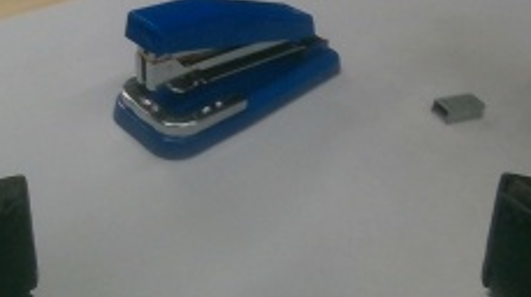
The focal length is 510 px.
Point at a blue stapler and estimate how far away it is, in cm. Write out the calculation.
Position in the image: (235, 54)
Opposite edges: (115, 109), (297, 11)
Size in the image = √((297 − 115)² + (109 − 11)²) = 207 px
Real size ≈ 11.0 cm
Depth = focal length × real size ÷ size in the image = 510 × 11.0 ÷ 207 = 27.1 cm
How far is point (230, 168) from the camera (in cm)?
23.4
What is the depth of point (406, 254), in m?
0.20
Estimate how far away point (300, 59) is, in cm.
28.6
